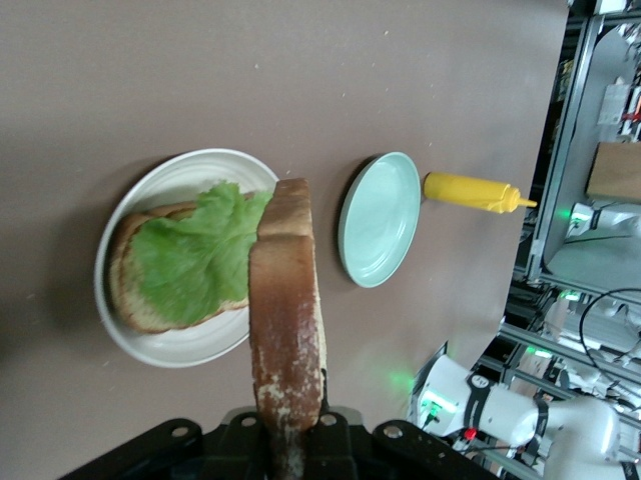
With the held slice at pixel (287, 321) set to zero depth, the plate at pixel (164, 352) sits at 24 cm.
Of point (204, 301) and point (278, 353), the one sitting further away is point (204, 301).
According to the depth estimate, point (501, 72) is 87 cm from the camera.
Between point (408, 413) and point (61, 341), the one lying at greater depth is point (408, 413).
